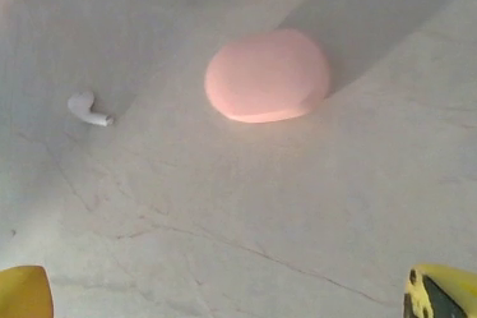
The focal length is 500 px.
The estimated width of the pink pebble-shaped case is 0.041 m.
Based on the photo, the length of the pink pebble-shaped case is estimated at 0.060 m.
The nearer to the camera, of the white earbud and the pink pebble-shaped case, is the pink pebble-shaped case.
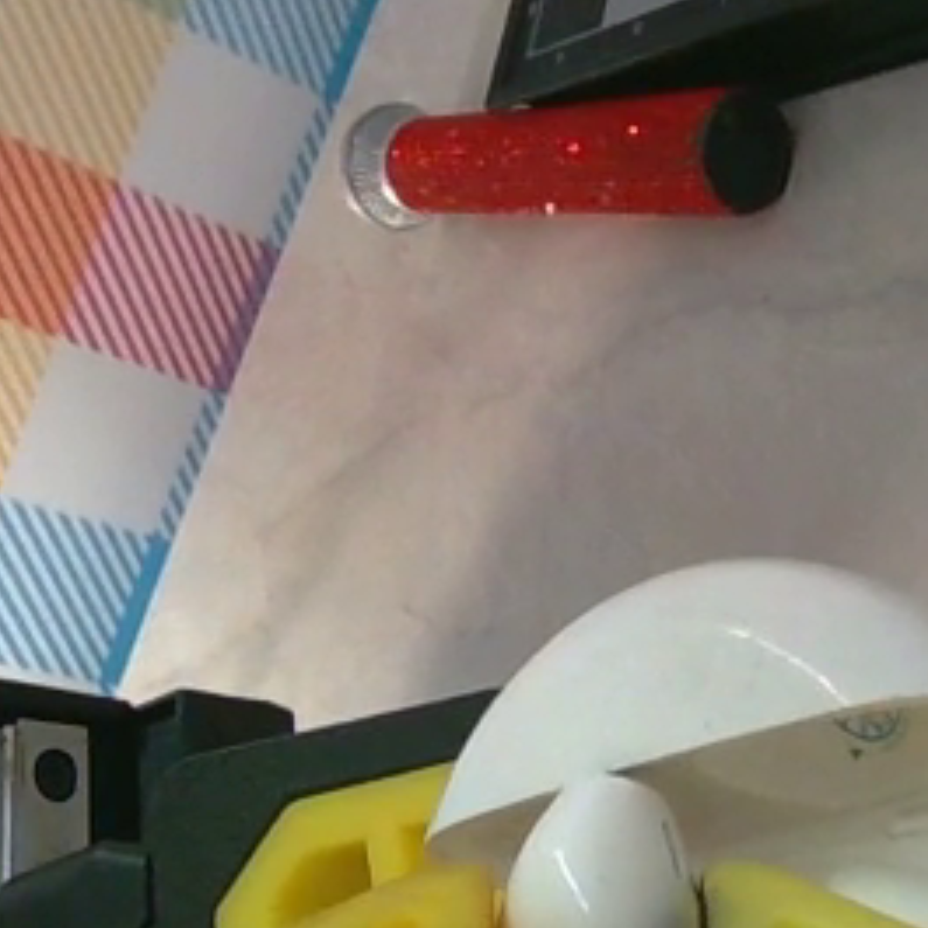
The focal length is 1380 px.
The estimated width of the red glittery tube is 0.035 m.
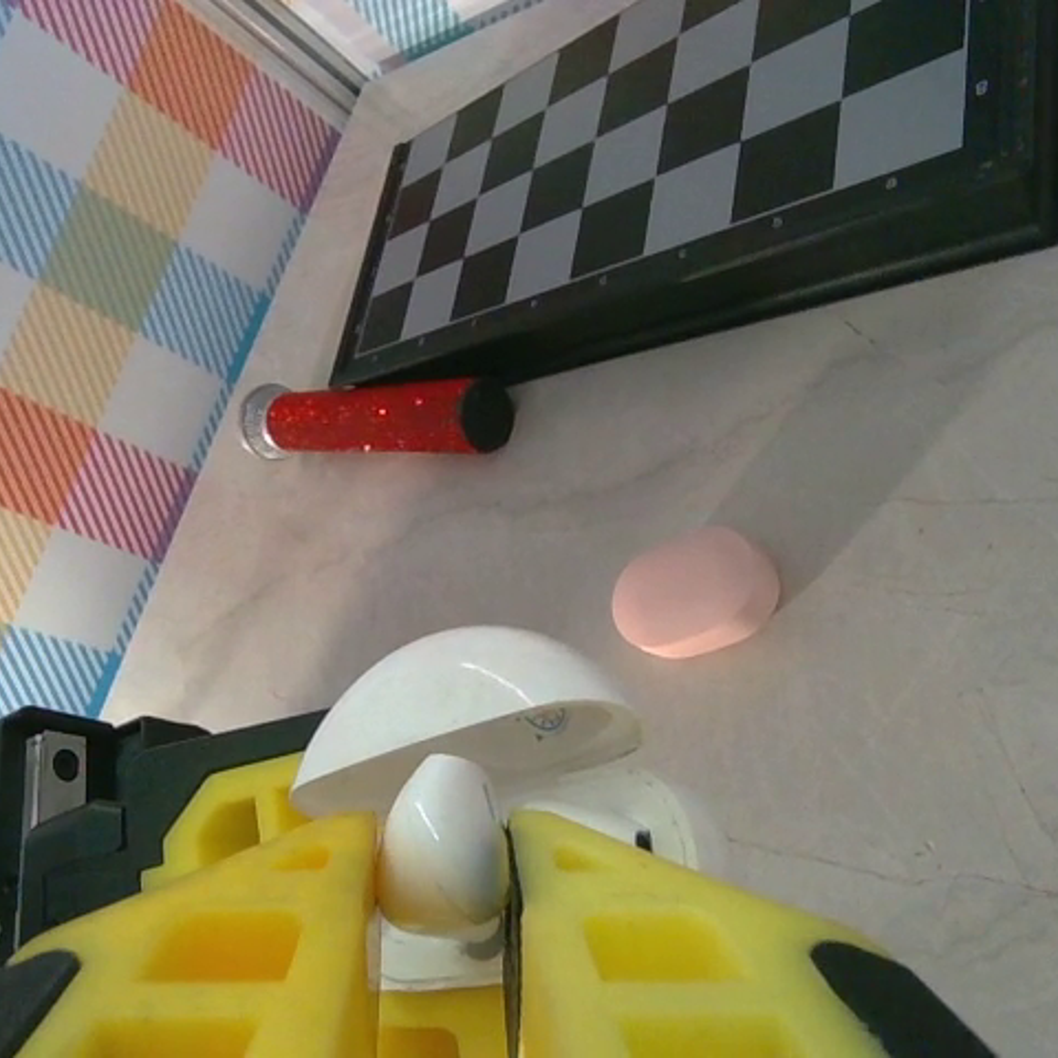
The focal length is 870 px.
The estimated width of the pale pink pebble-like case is 0.041 m.
